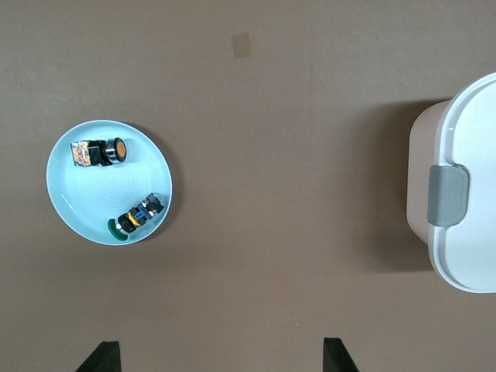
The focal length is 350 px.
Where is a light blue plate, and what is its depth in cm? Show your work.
Location: (88, 195)
Endpoints: (47, 182), (171, 182)
Apparent size = 171 - 47 = 124 px
Physical size: about 18.2 cm
Depth = focal length * physical size / apparent size = 350 * 18.2 / 124 = 51.4 cm
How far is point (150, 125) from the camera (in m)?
0.493
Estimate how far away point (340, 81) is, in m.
0.469
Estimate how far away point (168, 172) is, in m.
0.494
